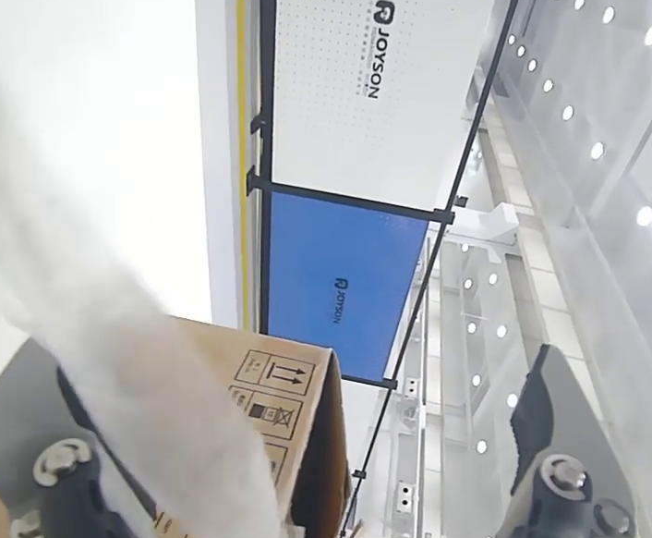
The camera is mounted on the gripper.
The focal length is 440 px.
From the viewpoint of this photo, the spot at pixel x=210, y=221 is 2120 mm away.
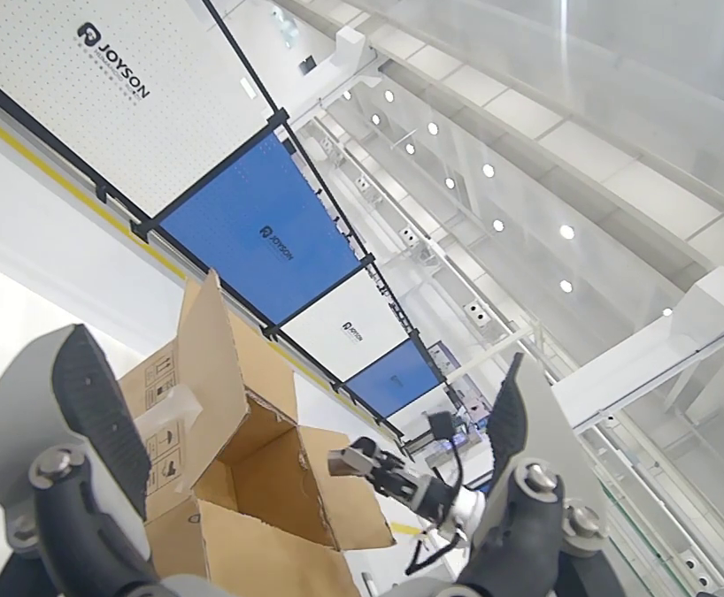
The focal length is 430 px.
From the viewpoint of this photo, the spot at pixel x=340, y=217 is 3266 mm away.
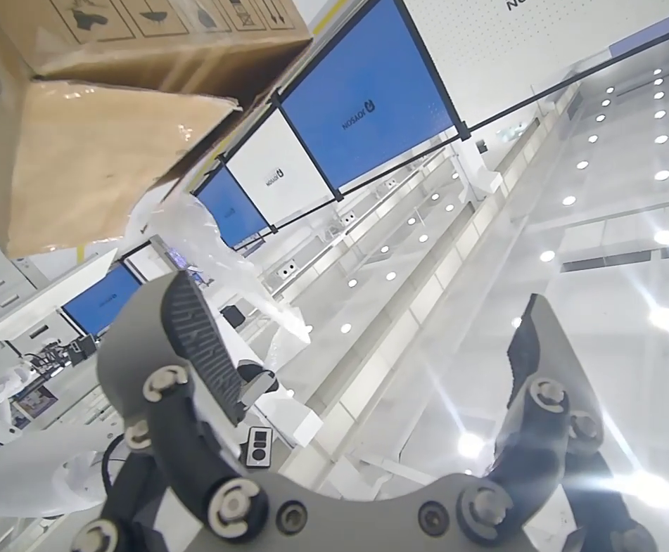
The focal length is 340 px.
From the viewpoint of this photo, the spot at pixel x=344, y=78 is 2593 mm away.
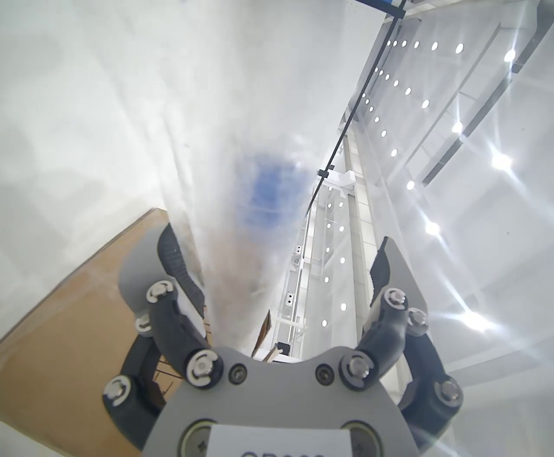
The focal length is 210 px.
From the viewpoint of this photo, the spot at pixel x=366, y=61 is 1686 mm away.
